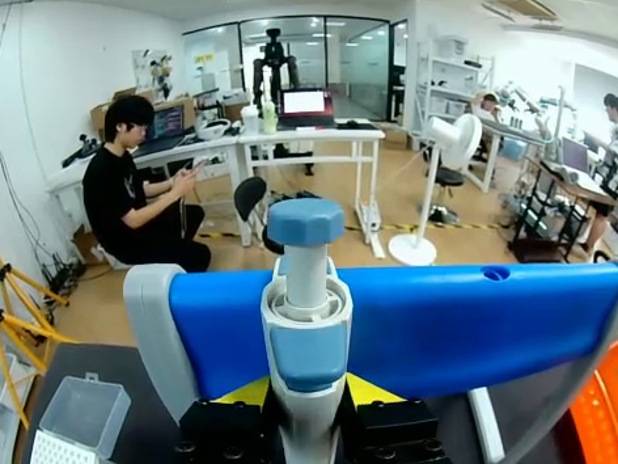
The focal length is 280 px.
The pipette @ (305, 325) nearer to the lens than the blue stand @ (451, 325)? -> yes
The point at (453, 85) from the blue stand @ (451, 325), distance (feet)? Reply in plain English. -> They're about 15.6 feet apart.
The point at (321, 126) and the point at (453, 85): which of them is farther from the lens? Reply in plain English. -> The point at (453, 85) is deeper.
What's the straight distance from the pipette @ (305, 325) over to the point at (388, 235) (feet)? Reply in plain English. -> Best guess: 6.5 feet.
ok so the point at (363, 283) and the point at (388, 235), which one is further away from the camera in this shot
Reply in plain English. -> I'd go with the point at (388, 235).
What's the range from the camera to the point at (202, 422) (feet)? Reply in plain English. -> About 0.2 feet.
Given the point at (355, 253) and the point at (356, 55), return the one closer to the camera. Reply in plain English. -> The point at (355, 253) is closer to the camera.
